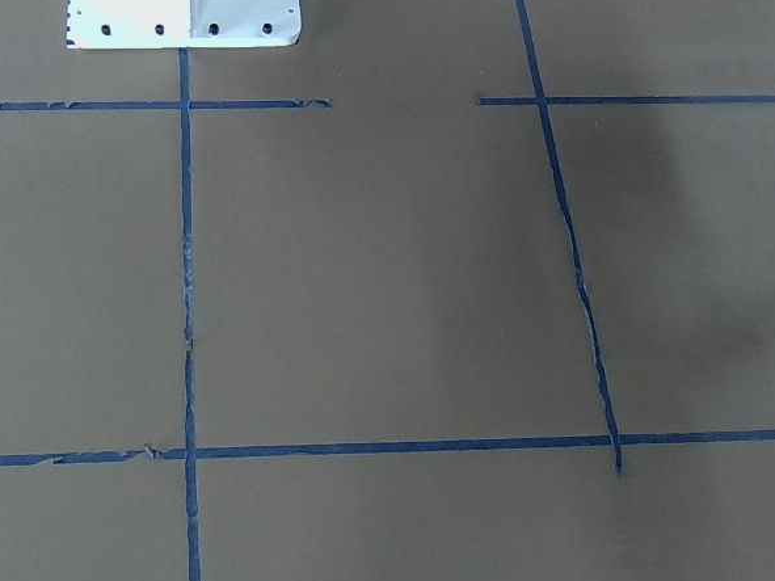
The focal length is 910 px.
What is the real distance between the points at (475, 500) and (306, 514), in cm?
15.7
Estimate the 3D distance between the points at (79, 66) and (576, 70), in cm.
56.5
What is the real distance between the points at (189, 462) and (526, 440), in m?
0.32
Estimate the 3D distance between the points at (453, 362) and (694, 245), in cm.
30.2
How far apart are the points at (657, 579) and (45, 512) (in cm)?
54.7
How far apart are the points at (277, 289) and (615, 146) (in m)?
0.42
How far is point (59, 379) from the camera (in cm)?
86.1
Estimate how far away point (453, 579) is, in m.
0.80
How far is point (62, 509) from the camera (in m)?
0.81
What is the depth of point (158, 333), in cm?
88.3
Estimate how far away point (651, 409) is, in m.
0.88
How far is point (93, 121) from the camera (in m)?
0.98
